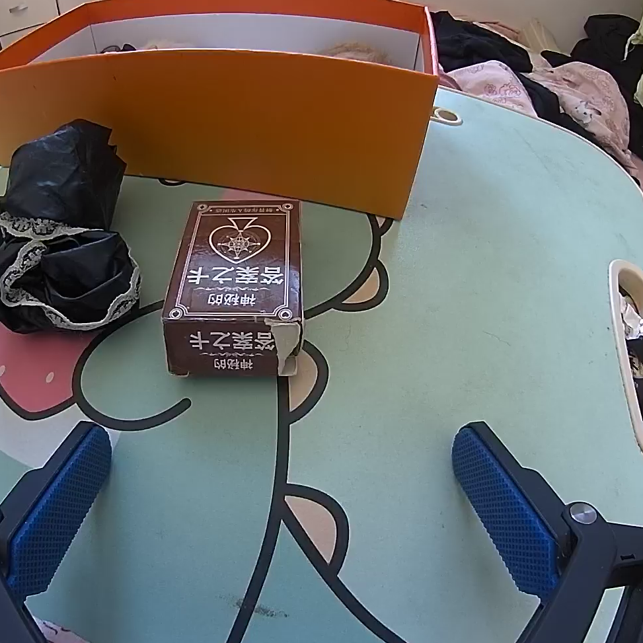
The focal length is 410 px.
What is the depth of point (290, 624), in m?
0.083
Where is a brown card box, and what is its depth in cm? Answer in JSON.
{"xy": [232, 314], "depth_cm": 11.0}
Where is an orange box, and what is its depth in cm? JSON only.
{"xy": [242, 102], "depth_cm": 13.3}
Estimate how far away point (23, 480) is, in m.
0.073
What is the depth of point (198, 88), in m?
0.131
